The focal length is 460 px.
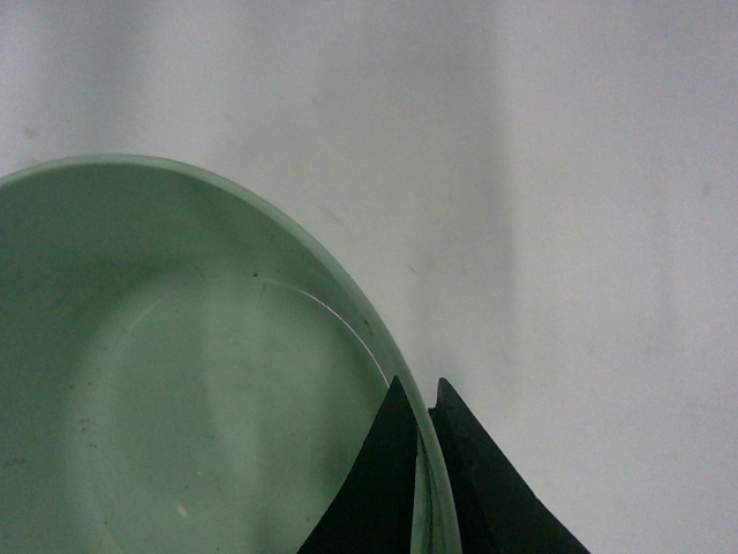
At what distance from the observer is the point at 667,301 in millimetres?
149

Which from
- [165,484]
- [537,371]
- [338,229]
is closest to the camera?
[165,484]

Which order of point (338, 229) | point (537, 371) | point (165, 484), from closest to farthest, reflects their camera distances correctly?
1. point (165, 484)
2. point (537, 371)
3. point (338, 229)

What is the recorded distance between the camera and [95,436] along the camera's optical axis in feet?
0.415

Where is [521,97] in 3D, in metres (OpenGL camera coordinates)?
(0.053, 0.071, -0.171)

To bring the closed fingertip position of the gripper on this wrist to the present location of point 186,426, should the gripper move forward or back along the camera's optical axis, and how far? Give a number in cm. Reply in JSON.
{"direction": "forward", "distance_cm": 2.1}

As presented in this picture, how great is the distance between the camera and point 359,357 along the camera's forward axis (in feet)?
0.365

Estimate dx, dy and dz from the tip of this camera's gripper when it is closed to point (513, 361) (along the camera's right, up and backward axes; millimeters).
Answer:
(36, -2, -53)

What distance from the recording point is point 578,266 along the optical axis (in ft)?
0.513

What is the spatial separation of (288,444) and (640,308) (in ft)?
0.388

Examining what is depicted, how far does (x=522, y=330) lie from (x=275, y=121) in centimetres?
12.9

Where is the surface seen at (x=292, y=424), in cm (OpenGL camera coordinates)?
(-2.2, -3.5, -11.6)

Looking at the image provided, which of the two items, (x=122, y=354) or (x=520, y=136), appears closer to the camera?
(x=122, y=354)

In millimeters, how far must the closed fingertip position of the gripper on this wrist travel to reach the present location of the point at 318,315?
31

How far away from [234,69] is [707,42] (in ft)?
0.601

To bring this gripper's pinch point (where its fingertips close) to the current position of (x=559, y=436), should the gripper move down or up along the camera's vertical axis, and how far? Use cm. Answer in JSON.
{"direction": "down", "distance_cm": 2.5}

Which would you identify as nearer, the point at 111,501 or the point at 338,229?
the point at 111,501

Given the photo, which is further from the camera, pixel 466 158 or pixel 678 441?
pixel 466 158

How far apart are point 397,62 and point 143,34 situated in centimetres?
12.5

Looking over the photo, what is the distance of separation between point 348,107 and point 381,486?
156mm

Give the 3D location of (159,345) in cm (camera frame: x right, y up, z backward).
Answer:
(-6.0, -1.6, -12.4)

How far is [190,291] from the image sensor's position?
0.120 m

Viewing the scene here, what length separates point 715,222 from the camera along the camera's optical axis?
0.151 m

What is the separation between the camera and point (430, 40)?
18.3cm

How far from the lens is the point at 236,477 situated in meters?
0.118

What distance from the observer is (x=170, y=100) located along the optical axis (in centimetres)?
20.4

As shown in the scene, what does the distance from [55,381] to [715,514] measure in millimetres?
192
